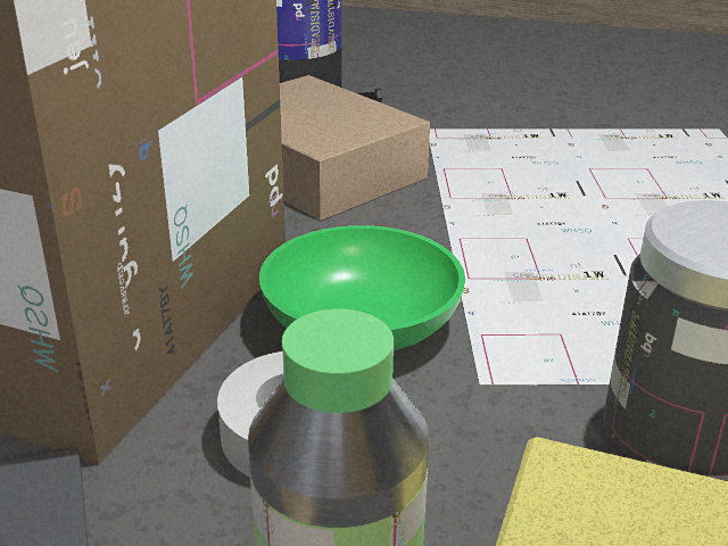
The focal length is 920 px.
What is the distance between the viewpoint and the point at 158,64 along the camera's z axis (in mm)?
343

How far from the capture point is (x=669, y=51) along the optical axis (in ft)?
2.698

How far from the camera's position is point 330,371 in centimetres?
23.5

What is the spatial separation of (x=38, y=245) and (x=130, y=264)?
4.5 centimetres

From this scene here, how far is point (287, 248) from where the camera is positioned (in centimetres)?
45.3

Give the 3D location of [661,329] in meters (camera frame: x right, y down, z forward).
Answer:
(0.104, 0.020, 0.325)

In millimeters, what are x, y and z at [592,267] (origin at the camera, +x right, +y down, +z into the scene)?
(122, -3, 494)

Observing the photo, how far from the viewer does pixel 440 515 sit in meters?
0.338

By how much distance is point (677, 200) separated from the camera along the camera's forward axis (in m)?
0.564

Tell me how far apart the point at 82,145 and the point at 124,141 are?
24 millimetres

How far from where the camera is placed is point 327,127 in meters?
0.559

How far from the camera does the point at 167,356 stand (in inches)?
15.46

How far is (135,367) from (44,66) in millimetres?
134

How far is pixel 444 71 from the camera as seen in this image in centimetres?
77.2

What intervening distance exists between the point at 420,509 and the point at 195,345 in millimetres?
179

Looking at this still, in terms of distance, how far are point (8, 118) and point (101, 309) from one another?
8.1 centimetres

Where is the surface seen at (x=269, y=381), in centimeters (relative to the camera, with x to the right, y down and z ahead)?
(-3.9, 4.5, 37.7)
